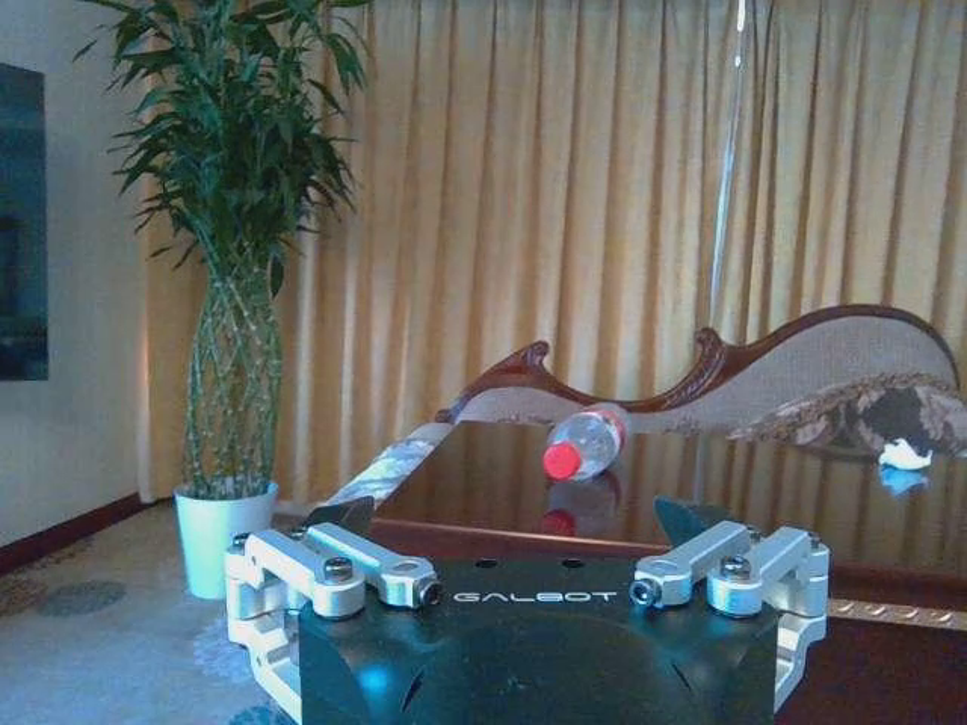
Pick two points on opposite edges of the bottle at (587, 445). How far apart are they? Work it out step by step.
Physical size ≈ 6.2 cm
Edge pixels: (573, 416), (600, 471)
Apparent size = √((600 − 573)² + (471 − 416)²) = 61 px
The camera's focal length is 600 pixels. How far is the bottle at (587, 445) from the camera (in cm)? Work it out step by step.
Depth = focal length × physical size ÷ apparent size = 600 × 6.2 ÷ 61 = 61.0 cm
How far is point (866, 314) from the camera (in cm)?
193.6
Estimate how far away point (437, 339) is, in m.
2.605
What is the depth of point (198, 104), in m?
1.783
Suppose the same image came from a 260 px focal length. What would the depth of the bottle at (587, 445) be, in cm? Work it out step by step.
Depth = focal length × physical size ÷ apparent size = 260 × 6.2 ÷ 61 = 26.4 cm
